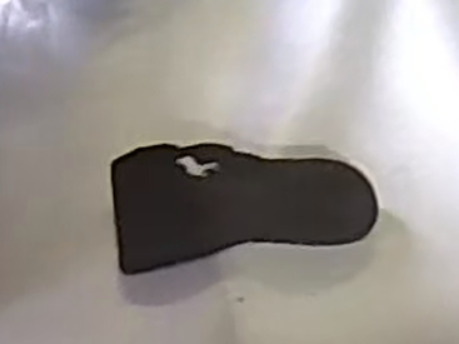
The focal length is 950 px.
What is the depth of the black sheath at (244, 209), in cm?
45.3
